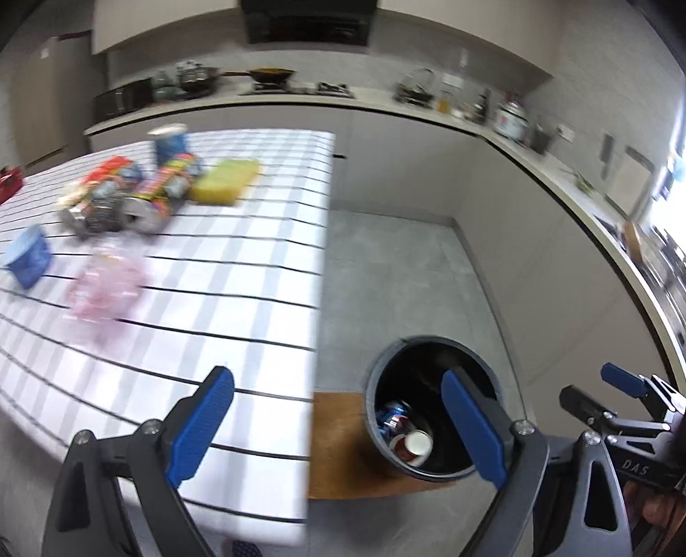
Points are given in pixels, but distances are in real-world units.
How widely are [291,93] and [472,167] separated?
126.6 centimetres

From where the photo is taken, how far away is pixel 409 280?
1.521 metres

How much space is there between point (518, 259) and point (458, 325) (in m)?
0.467

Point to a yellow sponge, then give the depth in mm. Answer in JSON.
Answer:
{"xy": [226, 180], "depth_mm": 302}

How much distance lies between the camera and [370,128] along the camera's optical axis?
150.1 centimetres

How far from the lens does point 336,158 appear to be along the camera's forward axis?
165.4cm

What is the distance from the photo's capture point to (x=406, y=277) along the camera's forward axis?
153.8 centimetres

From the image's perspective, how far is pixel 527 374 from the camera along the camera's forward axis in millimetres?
1028

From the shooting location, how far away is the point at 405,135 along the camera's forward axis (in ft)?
5.003

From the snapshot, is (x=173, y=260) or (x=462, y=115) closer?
(x=173, y=260)

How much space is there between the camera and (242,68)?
1.569m

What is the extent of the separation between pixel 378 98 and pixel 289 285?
184.2 cm

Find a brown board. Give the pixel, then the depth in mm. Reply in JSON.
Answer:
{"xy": [338, 442], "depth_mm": 512}

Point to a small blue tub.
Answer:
[27,257]

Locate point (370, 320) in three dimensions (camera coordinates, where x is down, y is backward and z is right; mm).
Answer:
(197, -1294, 133)

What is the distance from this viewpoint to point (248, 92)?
1.448 m

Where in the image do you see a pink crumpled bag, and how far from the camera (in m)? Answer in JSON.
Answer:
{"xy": [106, 280], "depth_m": 0.144}

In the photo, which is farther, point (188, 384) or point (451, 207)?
point (451, 207)

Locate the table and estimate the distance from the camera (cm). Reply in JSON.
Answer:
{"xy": [235, 275], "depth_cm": 22.2}

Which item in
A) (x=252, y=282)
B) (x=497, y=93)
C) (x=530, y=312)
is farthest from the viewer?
(x=497, y=93)

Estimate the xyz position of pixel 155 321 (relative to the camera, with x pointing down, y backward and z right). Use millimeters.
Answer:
(31, -176, -145)

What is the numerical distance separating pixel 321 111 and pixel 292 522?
5.685ft
